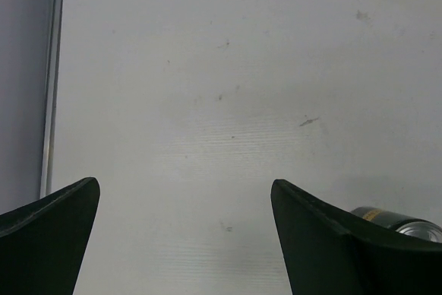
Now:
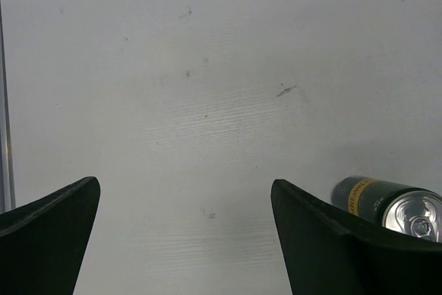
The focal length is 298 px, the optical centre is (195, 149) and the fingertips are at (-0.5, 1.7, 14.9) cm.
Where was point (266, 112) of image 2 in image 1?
[288, 139]
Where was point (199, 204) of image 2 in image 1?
[218, 217]
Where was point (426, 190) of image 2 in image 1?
[430, 222]
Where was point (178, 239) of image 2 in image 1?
[195, 247]
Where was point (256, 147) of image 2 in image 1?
[276, 170]
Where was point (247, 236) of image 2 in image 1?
[260, 251]
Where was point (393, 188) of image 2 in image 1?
[401, 218]
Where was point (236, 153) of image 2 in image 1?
[257, 174]
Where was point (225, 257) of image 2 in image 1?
[238, 269]
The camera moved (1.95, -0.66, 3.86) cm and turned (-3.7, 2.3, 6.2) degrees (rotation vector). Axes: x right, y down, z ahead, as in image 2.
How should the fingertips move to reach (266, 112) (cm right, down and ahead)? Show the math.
In image 1: (288, 139)
Lens distortion: small
Corrected for the turn = (288, 139) rotated by (3.7, -2.3, -6.2) degrees = (273, 111)
Disparity in x = 273 - 266 = 7 px, too small to triangulate
Depth by eye: about 38.4 cm
Right of the camera = (x - centre x) * depth / focal length = (266 - 195) * 38.4 / 298 = 9.1 cm
Down from the camera = (y - centre y) * depth / focal length = (112 - 149) * 38.4 / 298 = -4.8 cm
Offset = (right, down, depth) - fingertips = (9.1, -4.8, 38.4) - (-0.5, 1.7, 14.9) = (9.6, -6.5, 23.5) cm
Between the fingers? no
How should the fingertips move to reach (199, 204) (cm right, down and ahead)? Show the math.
In image 1: (218, 217)
Lens distortion: small
Corrected for the turn = (218, 217) rotated by (3.7, -2.3, -6.2) degrees = (212, 195)
Disparity in x = 212 - 199 = 13 px
Pixels from centre = 212 - 195 = 17 px
Depth = (focal length * move right - pixels from centre * move ahead) / disparity = (298 * 1.95 - 17 * 3.86) / 13 = (581.1 - 65.62) / 13 = 515.48 / 13 = 39.7 cm
Right of the camera = (x - centre x) * depth / focal length = (199 - 195) * 39.7 / 298 = 0.5 cm
Down from the camera = (y - centre y) * depth / focal length = (204 - 149) * 39.7 / 298 = 7.3 cm
Offset = (right, down, depth) - fingertips = (0.5, 7.3, 39.7) - (-0.5, 1.7, 14.9) = (1.0, 5.6, 24.8) cm
Between the fingers? no
